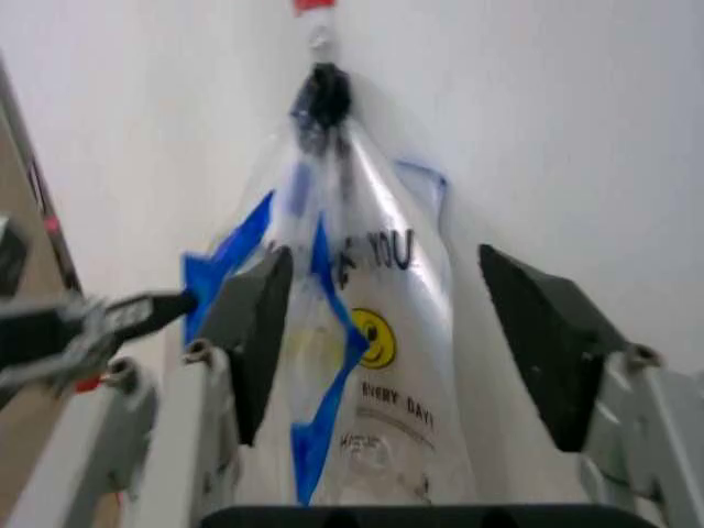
How far does the camera sit from point x=460, y=56? A rough figure will do.
369 mm
Estimate how far from the lens point x=114, y=197 is. A rough figure will do.
707 mm
Please determine whether point x=507, y=152 is closer to the camera than point x=87, y=250.
Yes
At what distance from the camera does point x=438, y=172 appear? A rough figure will do.
407 mm
distance from point x=87, y=250 to point x=79, y=263? A rough figure will do.
55 mm
Using depth, how far is point x=460, y=56 from point x=114, y=197? A rough figure will do.
676 mm
How much distance separates the camera from point x=94, y=218? A rough figure will do.
759 mm
